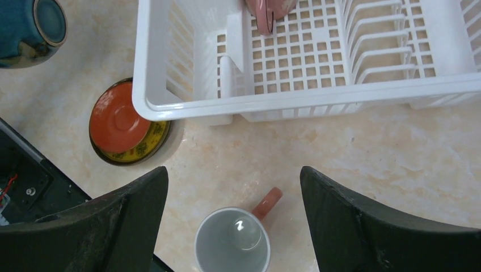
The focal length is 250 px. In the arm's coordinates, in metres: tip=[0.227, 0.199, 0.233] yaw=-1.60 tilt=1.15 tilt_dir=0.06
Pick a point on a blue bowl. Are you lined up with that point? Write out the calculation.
Blue bowl: at (32, 18)
Spot straight below the gripper: (263, 191)
Offset right in the picture ≈ -0.237 m
Offset up in the picture ≈ 0.178 m
Picture right, in the arm's axes = (cos(yaw), sin(yaw)) = (cos(-1.60), sin(-1.60)) = (-0.029, -1.000)
Picture up, in the arm's axes = (-sin(yaw), cos(yaw)) = (1.000, -0.029)
Move = offset right · picture right + offset up · picture up = -0.237 · (-0.029, -1.000) + 0.178 · (1.000, -0.029) = (0.185, 0.232) m
Goal = tip + move = (0.227, 0.199) + (0.185, 0.232) = (0.412, 0.431) m
Length of the move = √(0.185² + 0.232²) = 0.297 m
Lined up (within 0.02 m)? 0.297 ≥ 0.02, so no
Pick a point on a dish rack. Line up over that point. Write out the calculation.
Dish rack: at (354, 55)
Spot straight below the gripper: (263, 191)
Offset right in the picture ≈ 0.136 m
Offset up in the picture ≈ 0.182 m
Picture right, in the arm's axes = (cos(yaw), sin(yaw)) = (cos(-1.60), sin(-1.60)) = (-0.029, -1.000)
Picture up, in the arm's axes = (-sin(yaw), cos(yaw)) = (1.000, -0.029)
Move = offset right · picture right + offset up · picture up = 0.136 · (-0.029, -1.000) + 0.182 · (1.000, -0.029) = (0.178, -0.141) m
Goal = tip + move = (0.227, 0.199) + (0.178, -0.141) = (0.405, 0.058) m
Length of the move = √(0.178² + (-0.141)²) = 0.227 m
Lined up before moving (within 0.02 m)? 0.227 ≥ 0.02, so no
